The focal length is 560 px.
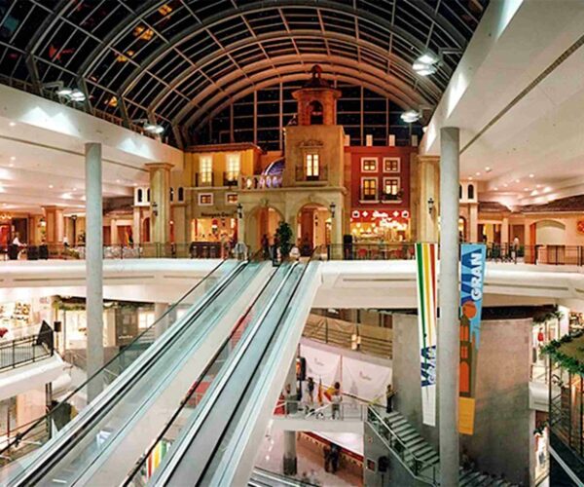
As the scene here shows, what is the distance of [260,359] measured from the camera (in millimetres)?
9578

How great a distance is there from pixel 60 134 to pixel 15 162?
534 centimetres

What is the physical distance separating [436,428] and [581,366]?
8.86 m

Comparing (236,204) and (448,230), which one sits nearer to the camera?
(448,230)

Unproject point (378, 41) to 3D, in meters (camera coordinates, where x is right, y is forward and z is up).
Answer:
(3.35, 21.62, 7.84)

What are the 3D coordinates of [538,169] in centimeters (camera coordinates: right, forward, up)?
(985, 2222, 293)

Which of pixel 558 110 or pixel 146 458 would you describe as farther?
pixel 558 110

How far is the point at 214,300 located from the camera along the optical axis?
12.8m

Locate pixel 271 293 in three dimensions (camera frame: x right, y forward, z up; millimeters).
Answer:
(-491, 13070, -1177)

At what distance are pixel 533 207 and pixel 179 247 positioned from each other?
1545cm

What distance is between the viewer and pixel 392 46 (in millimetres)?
20688

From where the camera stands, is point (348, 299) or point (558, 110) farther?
point (348, 299)

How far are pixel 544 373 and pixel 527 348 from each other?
1.06 m

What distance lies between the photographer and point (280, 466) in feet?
66.8

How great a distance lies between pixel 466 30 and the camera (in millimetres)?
13570

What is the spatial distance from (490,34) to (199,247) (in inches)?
562

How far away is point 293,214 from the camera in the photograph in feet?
83.0

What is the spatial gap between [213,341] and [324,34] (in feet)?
51.0

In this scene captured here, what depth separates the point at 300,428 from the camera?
1781 cm

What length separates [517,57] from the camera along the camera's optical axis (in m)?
9.53

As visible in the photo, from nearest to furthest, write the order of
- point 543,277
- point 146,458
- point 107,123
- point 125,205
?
point 146,458 → point 543,277 → point 107,123 → point 125,205

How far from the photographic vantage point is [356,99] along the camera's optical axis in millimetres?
29359

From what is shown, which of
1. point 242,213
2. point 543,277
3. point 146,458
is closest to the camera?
point 146,458
